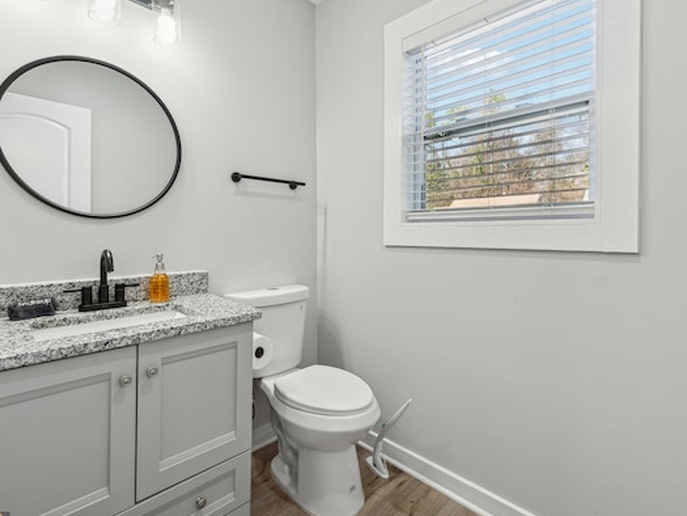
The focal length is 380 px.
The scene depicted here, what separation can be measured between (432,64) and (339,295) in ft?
4.14

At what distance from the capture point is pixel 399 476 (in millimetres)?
1805

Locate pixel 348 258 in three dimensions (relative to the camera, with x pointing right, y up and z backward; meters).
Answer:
(0.03, 0.00, -2.12)

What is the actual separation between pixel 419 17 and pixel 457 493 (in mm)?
2125

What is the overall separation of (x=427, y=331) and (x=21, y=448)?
4.79ft

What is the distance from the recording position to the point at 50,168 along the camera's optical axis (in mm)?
1382

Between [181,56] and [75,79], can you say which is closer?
[75,79]

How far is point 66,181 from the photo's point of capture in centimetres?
142

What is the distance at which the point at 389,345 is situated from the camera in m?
1.93

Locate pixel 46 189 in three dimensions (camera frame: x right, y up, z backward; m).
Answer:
(-1.07, 0.25, -1.37)

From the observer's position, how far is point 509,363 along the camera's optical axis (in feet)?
4.92

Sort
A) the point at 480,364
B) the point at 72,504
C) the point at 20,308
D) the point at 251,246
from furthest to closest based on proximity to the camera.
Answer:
the point at 251,246
the point at 480,364
the point at 20,308
the point at 72,504

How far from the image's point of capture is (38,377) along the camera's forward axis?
959 millimetres

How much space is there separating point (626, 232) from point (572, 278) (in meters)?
0.22

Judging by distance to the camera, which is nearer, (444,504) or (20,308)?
(20,308)

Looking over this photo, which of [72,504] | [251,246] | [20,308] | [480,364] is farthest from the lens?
[251,246]

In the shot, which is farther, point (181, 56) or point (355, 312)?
point (355, 312)

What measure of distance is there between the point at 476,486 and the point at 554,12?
1.87 metres

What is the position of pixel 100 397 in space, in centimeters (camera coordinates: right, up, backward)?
(-68, -39, -107)

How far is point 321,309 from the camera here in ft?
7.54

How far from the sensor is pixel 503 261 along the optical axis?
1.51 meters

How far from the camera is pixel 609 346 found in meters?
1.26

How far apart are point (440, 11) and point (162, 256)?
1.61 metres
